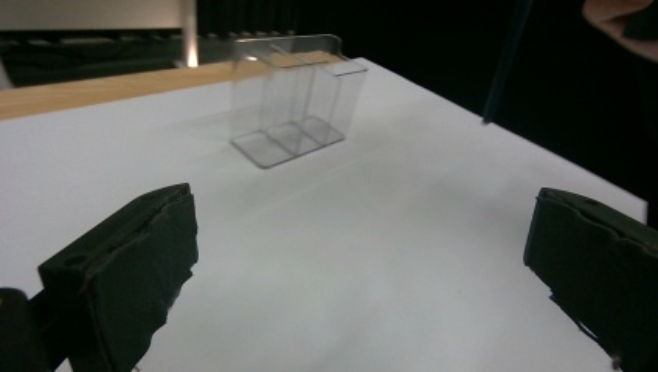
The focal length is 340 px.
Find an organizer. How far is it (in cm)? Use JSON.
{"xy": [298, 82], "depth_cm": 28.7}
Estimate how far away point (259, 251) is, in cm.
24.8
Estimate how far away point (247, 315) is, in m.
0.209
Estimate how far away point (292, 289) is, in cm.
23.0
